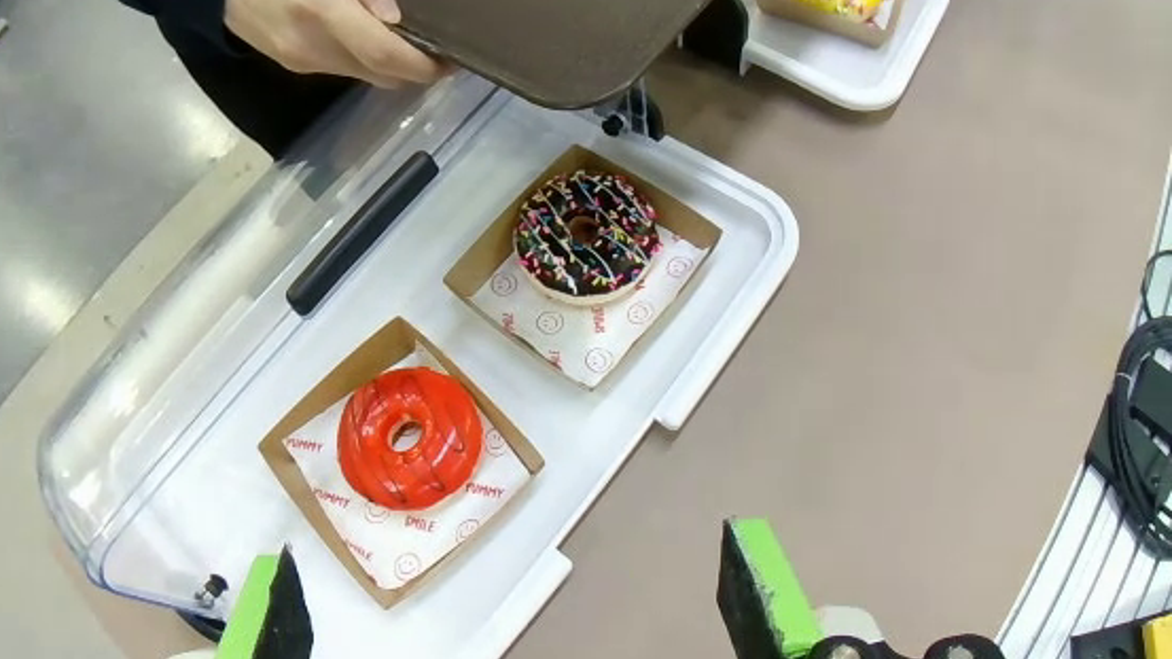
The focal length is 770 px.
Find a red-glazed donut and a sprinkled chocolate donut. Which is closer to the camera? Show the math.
Red-glazed donut: at (412, 477), depth ≈ 44.9 cm
Sprinkled chocolate donut: at (586, 238), depth ≈ 49.6 cm
Compare the depths: 44.9 < 49.6
Answer: red-glazed donut
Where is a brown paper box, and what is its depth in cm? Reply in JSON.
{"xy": [397, 337], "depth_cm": 49.8}
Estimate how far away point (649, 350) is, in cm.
48.5
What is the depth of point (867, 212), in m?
0.509
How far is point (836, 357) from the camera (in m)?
0.471
